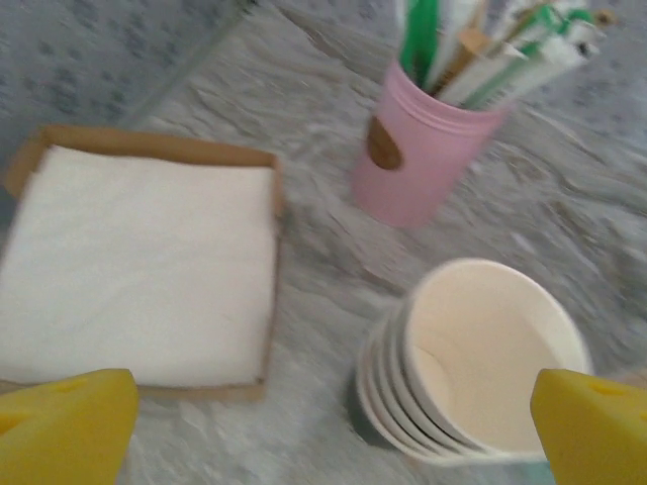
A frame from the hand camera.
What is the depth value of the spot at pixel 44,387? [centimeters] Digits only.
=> 8.0
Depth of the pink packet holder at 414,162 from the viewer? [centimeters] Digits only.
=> 34.2
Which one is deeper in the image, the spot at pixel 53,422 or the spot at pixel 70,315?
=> spot at pixel 70,315
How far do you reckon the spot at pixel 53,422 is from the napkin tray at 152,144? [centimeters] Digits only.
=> 33.3
